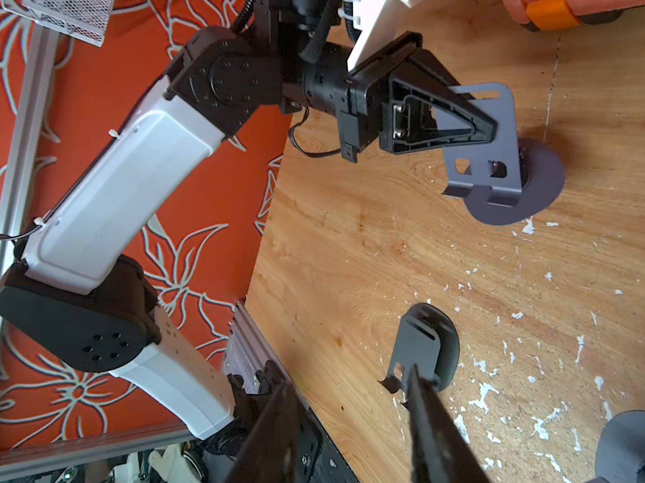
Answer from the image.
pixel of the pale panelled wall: no pale panelled wall visible
